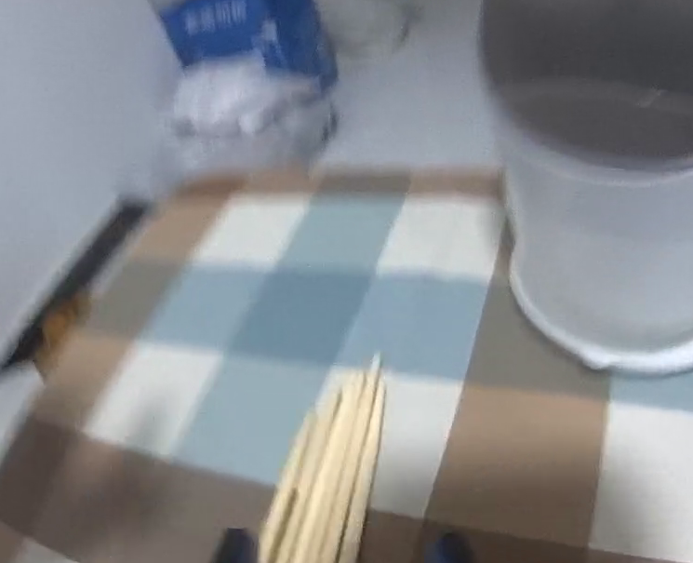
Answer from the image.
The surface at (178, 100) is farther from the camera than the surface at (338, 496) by 101.8 cm.
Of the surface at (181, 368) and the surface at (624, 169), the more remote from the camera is the surface at (181, 368).
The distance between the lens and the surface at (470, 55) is 139.8 cm.
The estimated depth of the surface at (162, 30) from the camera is 121.3 cm.
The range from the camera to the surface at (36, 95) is 94.5 cm.
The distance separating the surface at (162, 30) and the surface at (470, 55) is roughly 76.0 cm.
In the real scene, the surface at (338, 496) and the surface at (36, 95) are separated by 104.9 cm, point to point.
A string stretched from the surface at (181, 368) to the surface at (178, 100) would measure 109.2 cm.
